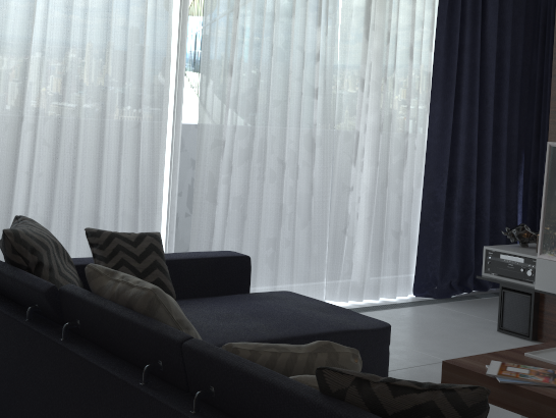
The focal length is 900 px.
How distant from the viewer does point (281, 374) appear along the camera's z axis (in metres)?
2.39

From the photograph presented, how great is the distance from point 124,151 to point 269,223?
3.74ft

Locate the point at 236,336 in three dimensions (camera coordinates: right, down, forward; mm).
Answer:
(-180, 542, 3945)

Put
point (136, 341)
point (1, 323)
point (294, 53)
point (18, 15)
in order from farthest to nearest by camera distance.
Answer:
point (294, 53) → point (18, 15) → point (1, 323) → point (136, 341)

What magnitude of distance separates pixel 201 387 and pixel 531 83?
17.6 feet

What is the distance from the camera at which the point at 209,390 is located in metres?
2.58

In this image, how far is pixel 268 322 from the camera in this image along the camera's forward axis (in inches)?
165

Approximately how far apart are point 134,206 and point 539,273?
2.45 meters

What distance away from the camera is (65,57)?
4753 millimetres

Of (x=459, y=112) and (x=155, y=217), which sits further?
(x=459, y=112)

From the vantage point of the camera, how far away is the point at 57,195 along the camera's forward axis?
4.89 meters

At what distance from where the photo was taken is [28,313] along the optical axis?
3.41 meters

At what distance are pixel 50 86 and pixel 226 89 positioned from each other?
110 cm

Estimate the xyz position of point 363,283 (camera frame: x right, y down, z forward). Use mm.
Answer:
(581, 506, 6355)

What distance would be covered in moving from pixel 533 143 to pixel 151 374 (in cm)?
512

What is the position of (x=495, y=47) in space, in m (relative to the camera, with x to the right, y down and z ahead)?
(1.67, -1.24, 6.92)

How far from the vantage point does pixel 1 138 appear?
467 cm

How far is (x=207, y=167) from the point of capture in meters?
5.46

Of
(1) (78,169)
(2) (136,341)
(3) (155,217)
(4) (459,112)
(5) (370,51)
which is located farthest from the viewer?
(4) (459,112)

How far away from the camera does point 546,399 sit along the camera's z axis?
132 inches

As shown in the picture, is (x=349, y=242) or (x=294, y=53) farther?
(x=349, y=242)

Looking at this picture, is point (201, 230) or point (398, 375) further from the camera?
point (201, 230)

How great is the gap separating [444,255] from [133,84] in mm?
2965
